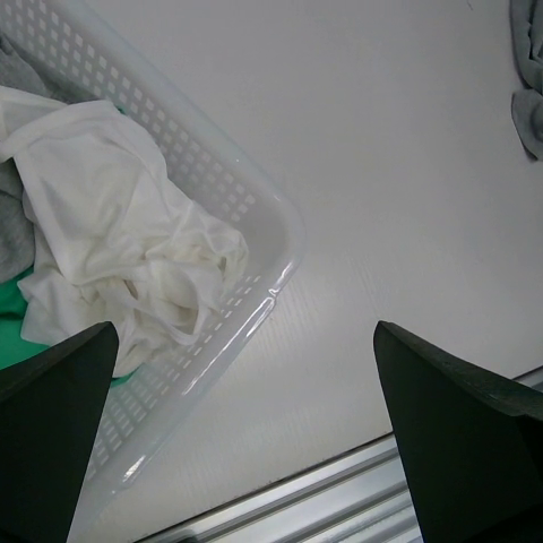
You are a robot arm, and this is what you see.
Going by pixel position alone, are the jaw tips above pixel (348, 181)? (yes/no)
no
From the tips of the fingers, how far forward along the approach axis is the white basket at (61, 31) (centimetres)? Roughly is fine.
23 centimetres
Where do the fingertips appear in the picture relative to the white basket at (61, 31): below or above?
below
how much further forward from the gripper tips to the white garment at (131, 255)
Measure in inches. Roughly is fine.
4 inches
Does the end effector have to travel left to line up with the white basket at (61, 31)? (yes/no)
yes
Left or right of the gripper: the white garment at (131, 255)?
left
